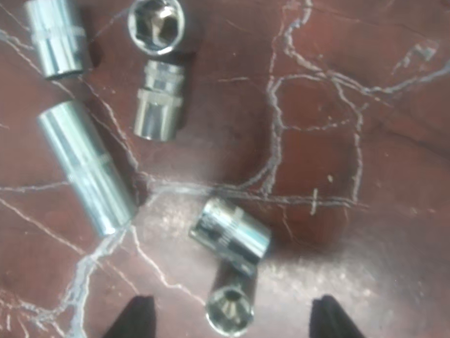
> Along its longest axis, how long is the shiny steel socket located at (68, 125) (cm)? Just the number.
4.7
